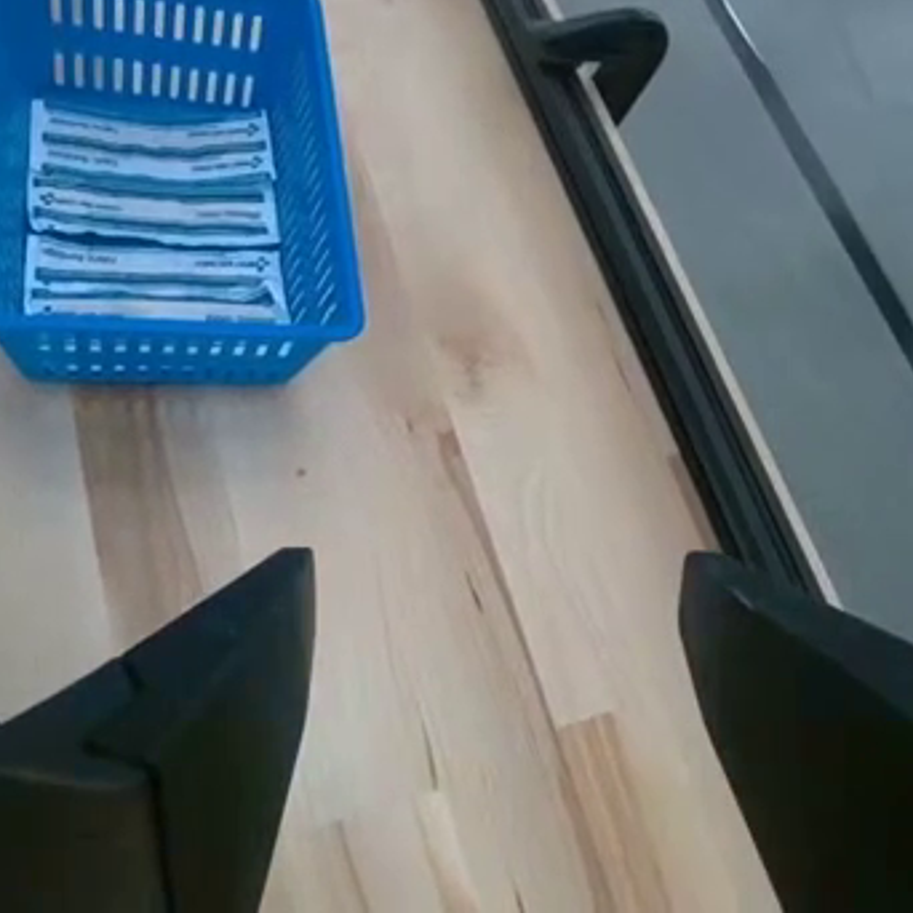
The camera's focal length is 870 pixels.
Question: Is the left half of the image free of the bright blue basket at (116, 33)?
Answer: no

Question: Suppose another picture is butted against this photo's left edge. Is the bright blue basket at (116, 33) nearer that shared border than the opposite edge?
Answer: yes

